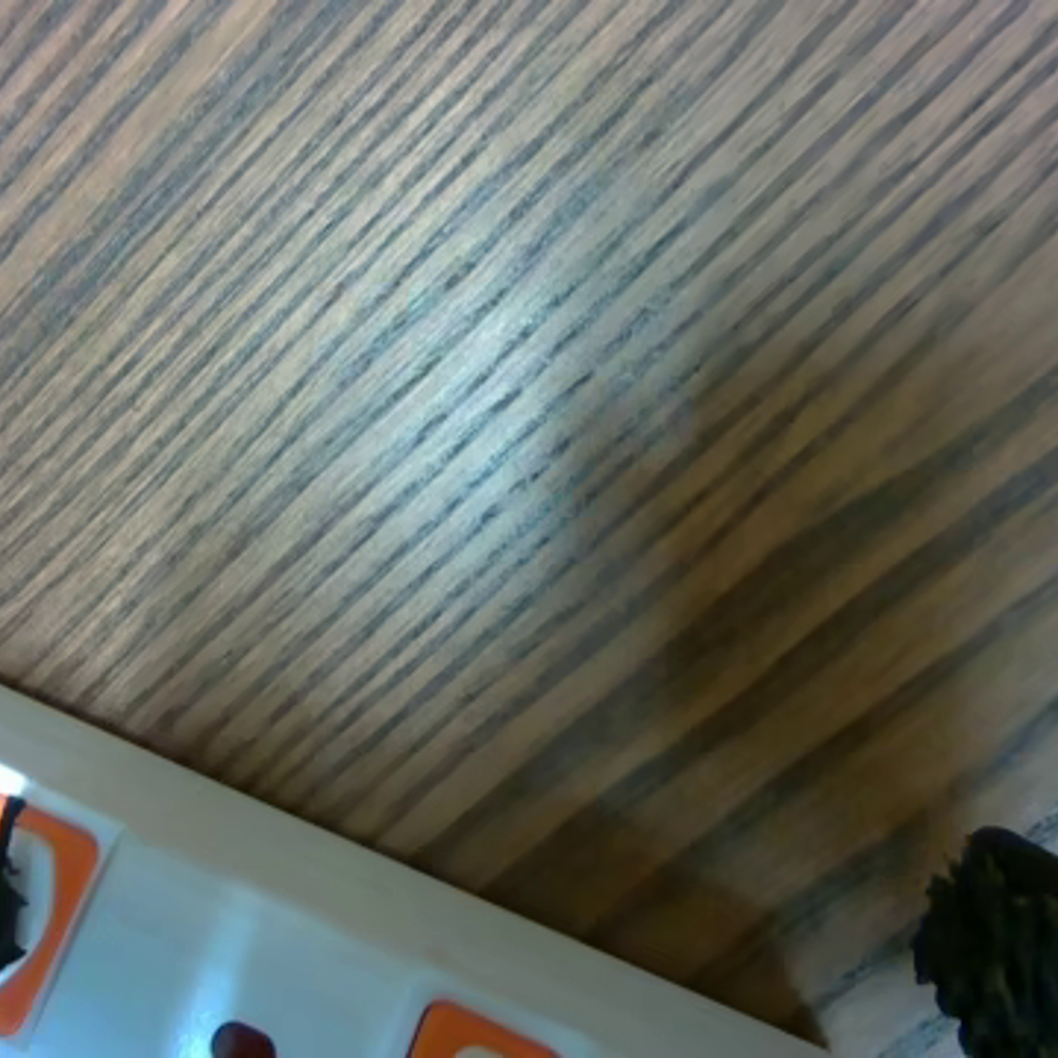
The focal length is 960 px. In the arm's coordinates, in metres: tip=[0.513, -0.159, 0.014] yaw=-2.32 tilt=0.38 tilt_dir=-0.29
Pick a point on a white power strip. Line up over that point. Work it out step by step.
White power strip: at (251, 924)
Where the gripper would land: (519, 810)
Error right in the picture: about -0.024 m
Error up in the picture: about -0.008 m
Picture right, in the arm's axes = (cos(yaw), sin(yaw)) = (cos(-2.32), sin(-2.32)) = (-0.681, -0.732)
Picture up, in the arm's axes = (-sin(yaw), cos(yaw)) = (0.732, -0.681)
Move = error right * picture right + error up * picture up = -0.024 * (-0.681, -0.732) + (-0.008) * (0.732, -0.681) = (0.010, 0.023) m
New position = tip + move = (0.513, -0.159) + (0.010, 0.023) = (0.523, -0.136) m
Distance to move = sqrt(0.010^2 + 0.023^2) = 0.025 m
Lined up to begin with (within 0.02 m)? 0.025 >= 0.02, so no
